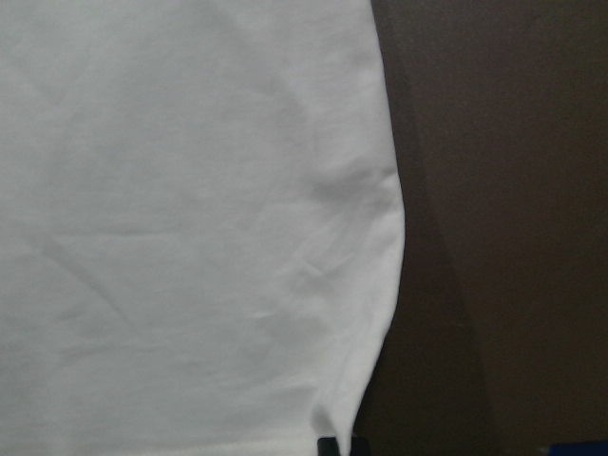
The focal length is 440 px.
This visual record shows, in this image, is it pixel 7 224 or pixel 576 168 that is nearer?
pixel 576 168

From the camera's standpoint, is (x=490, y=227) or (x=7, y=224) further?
(x=7, y=224)

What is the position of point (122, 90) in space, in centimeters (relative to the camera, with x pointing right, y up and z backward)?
(-8.0, 5.9, -19.1)

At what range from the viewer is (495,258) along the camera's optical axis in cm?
17.5

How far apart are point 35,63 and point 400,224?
0.575 ft

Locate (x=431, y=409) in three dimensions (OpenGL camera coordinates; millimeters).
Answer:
(51, -74, -177)

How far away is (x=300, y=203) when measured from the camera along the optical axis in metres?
0.182

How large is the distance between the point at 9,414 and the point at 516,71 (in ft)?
0.859

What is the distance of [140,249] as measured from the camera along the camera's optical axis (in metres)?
0.189

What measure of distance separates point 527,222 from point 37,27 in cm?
22.7

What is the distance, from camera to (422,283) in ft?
0.584

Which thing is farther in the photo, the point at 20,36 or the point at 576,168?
the point at 20,36

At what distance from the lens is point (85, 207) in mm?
192

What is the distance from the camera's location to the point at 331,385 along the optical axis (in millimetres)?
180

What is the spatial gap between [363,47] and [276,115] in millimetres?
45

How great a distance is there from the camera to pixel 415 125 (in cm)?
17.9

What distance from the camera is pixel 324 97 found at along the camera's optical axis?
18.1 cm

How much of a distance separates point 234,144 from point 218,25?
0.052 meters

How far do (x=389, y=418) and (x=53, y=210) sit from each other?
0.169 m

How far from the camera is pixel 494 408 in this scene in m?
0.174

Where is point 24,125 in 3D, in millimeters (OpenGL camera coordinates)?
(-125, 45, -195)
